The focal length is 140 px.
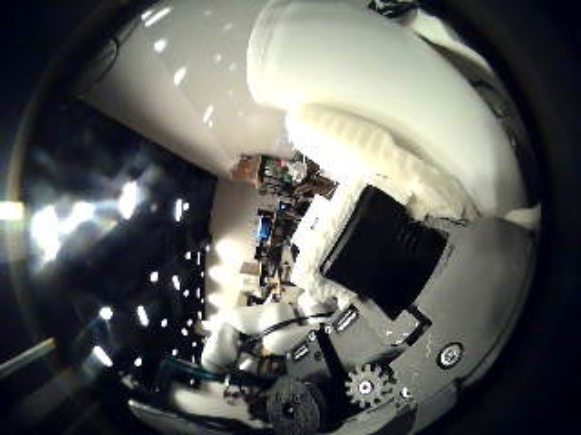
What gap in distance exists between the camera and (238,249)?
6.317 m

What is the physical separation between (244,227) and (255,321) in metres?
6.442

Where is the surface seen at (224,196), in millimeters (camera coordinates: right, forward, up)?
(-3207, 6386, 919)

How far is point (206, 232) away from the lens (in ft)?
20.197

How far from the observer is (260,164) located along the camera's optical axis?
233.7cm

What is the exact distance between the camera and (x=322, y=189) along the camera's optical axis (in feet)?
5.160

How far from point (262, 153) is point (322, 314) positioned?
7.926ft

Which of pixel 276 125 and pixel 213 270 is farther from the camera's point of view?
pixel 213 270

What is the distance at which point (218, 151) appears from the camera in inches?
99.47

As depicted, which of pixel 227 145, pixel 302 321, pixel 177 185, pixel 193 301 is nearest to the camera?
pixel 302 321

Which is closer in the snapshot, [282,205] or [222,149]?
[222,149]

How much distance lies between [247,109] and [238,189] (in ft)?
18.669

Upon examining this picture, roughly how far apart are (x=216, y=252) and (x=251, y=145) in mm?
5962

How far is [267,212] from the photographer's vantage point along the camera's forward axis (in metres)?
5.811

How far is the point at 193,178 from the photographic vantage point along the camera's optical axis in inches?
177.54

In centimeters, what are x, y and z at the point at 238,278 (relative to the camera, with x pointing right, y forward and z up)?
(-248.4, 619.0, -311.2)

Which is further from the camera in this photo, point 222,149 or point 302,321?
point 222,149

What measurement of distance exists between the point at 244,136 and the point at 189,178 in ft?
12.999

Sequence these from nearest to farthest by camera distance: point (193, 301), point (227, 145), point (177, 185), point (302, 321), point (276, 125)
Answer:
1. point (302, 321)
2. point (276, 125)
3. point (227, 145)
4. point (177, 185)
5. point (193, 301)

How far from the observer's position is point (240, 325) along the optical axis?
289 millimetres

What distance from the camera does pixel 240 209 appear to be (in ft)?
21.021

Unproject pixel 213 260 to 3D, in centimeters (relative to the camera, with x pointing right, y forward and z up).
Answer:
(-381.0, 619.1, -226.1)

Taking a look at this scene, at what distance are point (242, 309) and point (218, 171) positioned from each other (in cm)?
549.8
